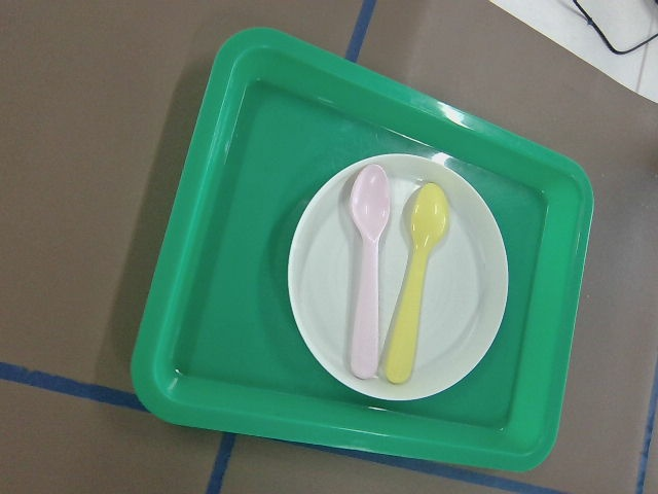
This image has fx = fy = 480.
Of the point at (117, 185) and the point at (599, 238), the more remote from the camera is the point at (599, 238).
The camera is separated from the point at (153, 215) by 31.9 centimetres.
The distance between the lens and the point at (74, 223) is 30.3 centimetres.
